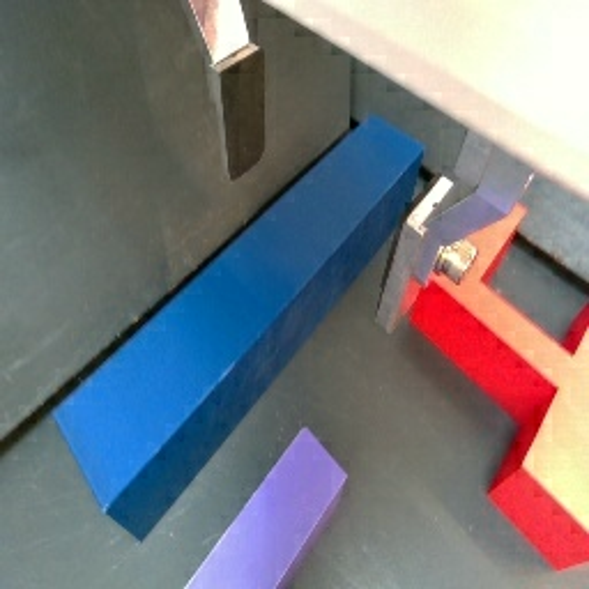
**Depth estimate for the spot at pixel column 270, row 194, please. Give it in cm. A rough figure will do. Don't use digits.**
Twenty-two centimetres

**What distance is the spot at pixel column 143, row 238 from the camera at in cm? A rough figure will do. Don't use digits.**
Eighteen centimetres

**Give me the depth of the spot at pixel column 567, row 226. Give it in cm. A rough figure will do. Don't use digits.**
Twenty centimetres

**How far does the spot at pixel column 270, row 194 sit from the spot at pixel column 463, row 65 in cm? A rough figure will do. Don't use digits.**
Seventeen centimetres

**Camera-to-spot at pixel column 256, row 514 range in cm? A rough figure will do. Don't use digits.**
Twelve centimetres

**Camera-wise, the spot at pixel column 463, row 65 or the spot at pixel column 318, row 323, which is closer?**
The spot at pixel column 463, row 65

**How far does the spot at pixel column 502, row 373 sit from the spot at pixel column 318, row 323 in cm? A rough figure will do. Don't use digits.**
Nine centimetres

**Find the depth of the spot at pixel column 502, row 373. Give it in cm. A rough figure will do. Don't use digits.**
Sixteen centimetres

